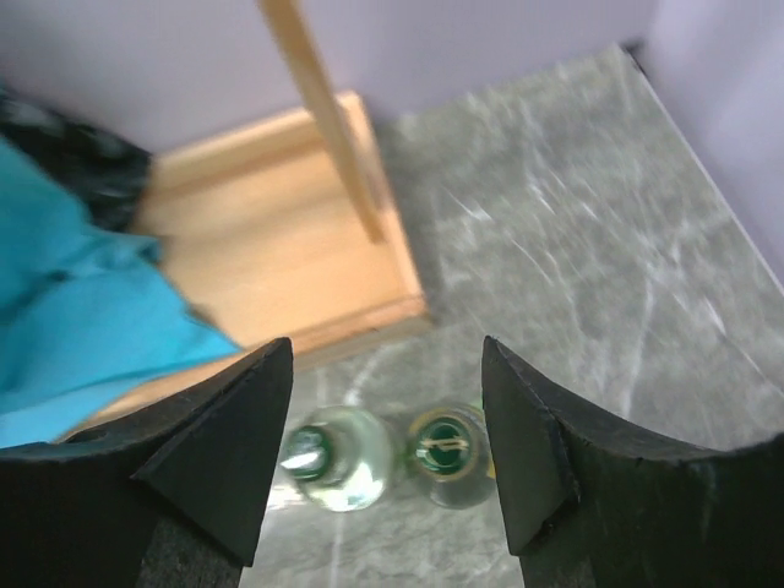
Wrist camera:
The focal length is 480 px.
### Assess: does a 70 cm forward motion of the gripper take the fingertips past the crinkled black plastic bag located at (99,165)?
Yes.

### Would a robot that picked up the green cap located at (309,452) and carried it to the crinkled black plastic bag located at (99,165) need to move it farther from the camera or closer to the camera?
Farther.

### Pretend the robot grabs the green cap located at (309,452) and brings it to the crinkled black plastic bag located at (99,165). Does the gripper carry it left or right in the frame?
Left.

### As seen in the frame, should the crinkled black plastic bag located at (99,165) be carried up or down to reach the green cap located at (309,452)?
Down.

